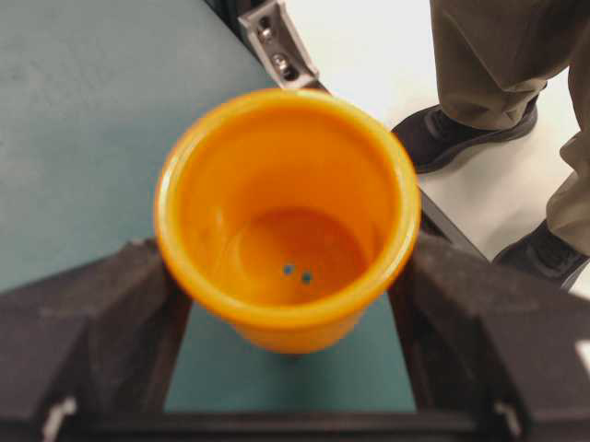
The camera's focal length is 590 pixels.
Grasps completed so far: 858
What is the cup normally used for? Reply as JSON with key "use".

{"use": "holding drinks"}

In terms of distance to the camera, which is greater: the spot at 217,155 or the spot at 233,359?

The spot at 233,359

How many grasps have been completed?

So far, 858 grasps have been completed.

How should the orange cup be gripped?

Gently, by its sides

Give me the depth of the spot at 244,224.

0.16m

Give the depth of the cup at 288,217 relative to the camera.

0.17m

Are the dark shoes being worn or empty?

The dark shoes are being worn.

